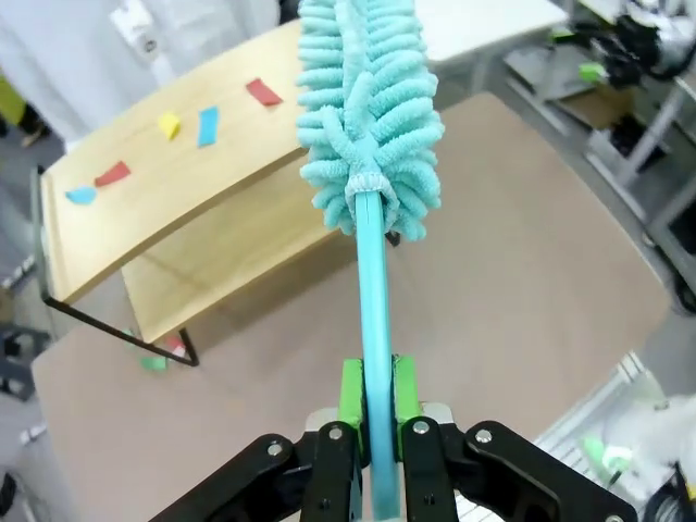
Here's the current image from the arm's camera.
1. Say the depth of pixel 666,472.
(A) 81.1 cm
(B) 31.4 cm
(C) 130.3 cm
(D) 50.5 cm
D
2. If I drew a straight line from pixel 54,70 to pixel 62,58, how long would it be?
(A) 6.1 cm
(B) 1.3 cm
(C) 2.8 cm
C
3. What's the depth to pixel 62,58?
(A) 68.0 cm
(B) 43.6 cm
B
